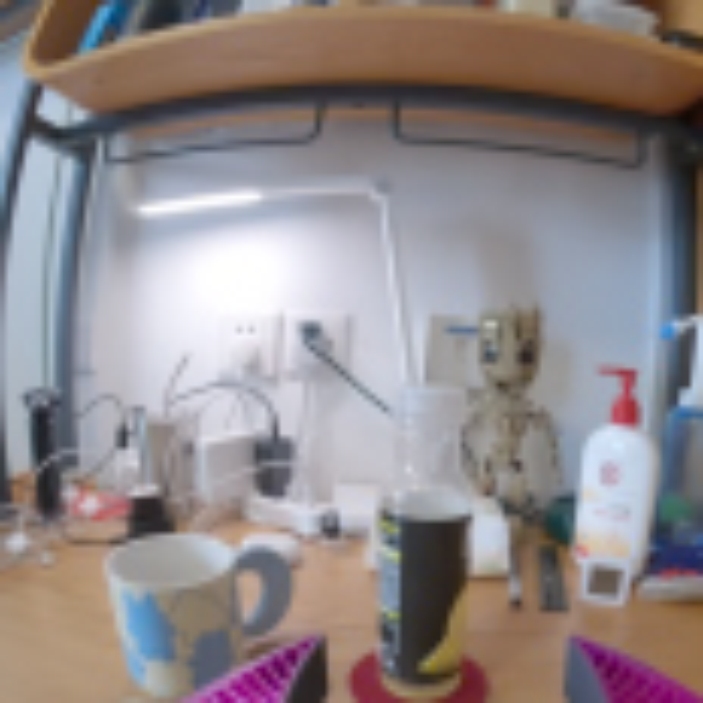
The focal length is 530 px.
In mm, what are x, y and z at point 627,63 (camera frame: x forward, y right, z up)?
(425, 258, 308)

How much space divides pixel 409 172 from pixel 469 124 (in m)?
0.106

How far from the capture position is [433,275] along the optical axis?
68.4 centimetres

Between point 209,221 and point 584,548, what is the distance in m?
0.632

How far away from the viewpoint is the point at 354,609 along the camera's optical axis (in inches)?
15.40

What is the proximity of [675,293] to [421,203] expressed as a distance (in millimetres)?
358

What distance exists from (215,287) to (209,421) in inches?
7.18

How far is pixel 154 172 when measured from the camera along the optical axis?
0.736 m

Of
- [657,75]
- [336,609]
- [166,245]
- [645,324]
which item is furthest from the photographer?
[166,245]

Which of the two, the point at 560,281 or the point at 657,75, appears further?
the point at 560,281

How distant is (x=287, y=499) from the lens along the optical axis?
1.944 feet

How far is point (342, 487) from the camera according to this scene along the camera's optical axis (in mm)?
667

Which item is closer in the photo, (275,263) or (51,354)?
(275,263)

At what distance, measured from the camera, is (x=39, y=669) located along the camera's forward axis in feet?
0.867

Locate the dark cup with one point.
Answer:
[427, 578]

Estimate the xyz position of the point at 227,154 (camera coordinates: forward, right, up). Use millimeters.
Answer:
(719, -187, 288)

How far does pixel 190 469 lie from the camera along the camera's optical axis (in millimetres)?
594

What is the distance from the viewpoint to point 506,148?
1.855 ft
